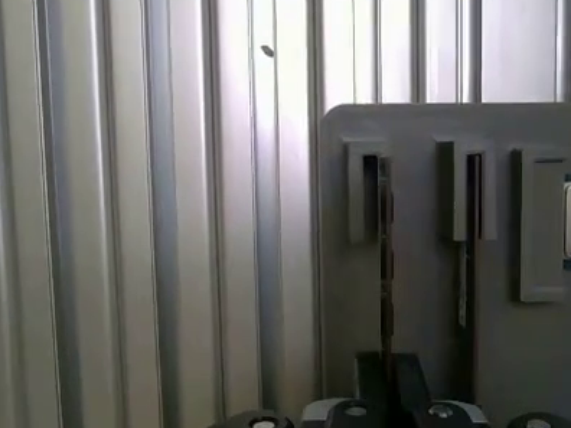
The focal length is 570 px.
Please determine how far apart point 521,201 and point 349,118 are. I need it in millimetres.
70 millimetres.

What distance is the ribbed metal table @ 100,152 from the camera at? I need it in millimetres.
225 millimetres.

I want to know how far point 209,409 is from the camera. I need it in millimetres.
232 millimetres.

